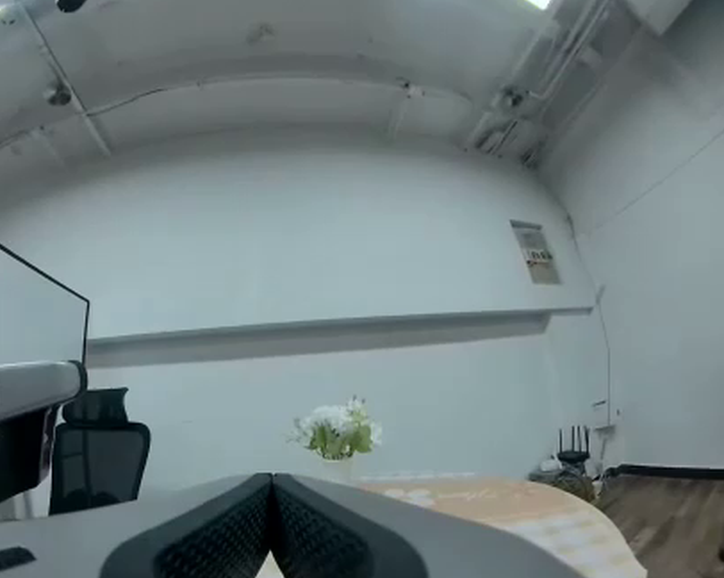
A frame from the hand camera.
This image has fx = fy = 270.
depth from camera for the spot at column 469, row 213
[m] About 2.10 m.
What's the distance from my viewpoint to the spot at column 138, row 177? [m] About 1.49 m.
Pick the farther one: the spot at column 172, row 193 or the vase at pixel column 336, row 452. The spot at column 172, row 193.
